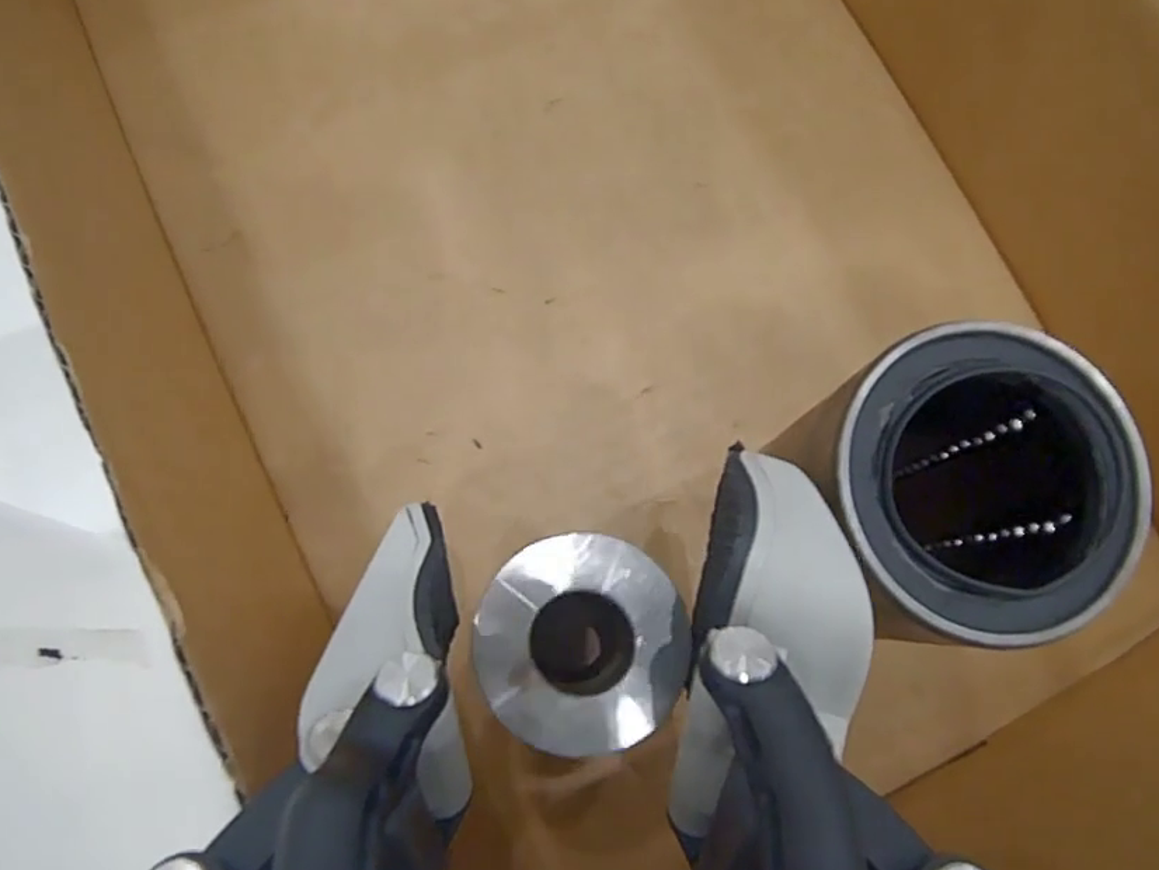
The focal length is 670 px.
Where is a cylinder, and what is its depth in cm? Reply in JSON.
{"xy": [982, 470], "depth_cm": 12.5}
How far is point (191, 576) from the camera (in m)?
0.11
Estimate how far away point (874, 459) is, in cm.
10.0
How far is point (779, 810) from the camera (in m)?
0.07
